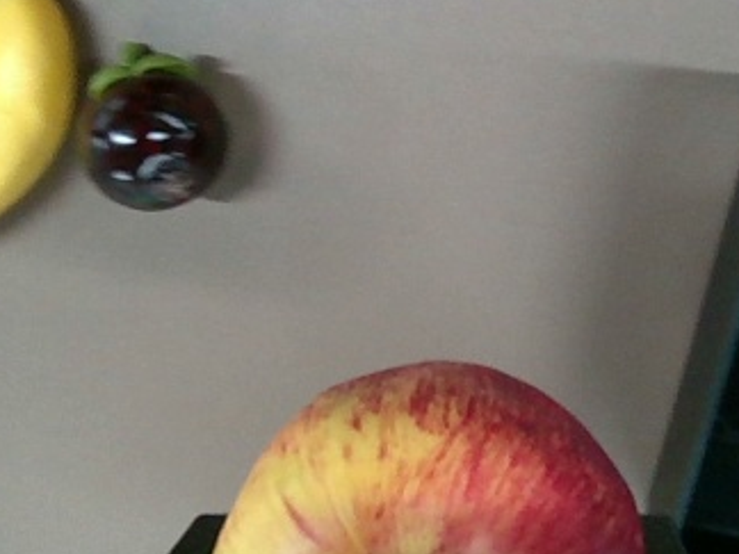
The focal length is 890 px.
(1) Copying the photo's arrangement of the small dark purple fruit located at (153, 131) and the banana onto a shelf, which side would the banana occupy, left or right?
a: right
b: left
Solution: b
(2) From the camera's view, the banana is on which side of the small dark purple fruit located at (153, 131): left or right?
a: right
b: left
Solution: b
